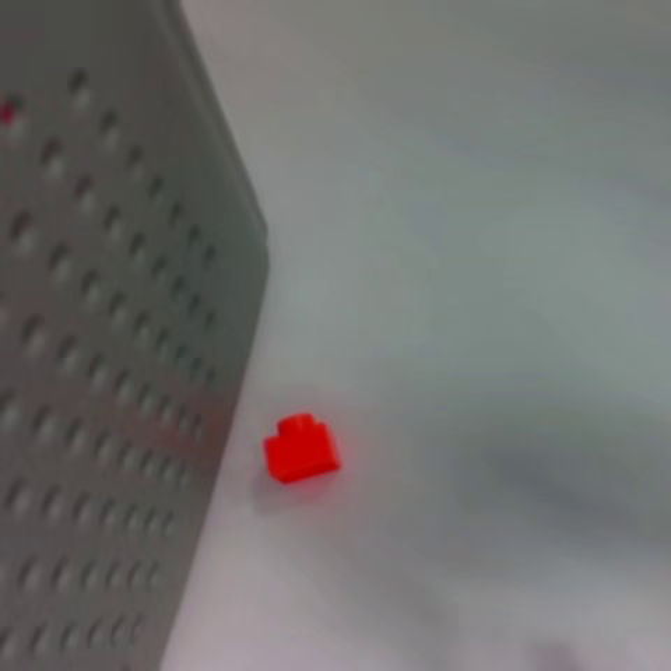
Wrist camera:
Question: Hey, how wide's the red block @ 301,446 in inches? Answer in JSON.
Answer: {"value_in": 0.7}

